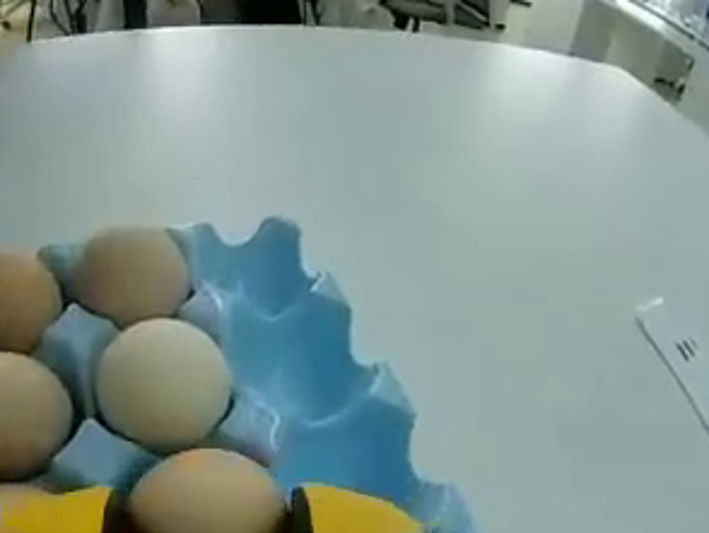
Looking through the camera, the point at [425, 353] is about 8.9 inches away.
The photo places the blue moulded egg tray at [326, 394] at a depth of 6.6 inches.
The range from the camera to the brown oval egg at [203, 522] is 3.7 inches.
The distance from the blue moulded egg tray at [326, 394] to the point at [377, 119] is 10.6 inches.
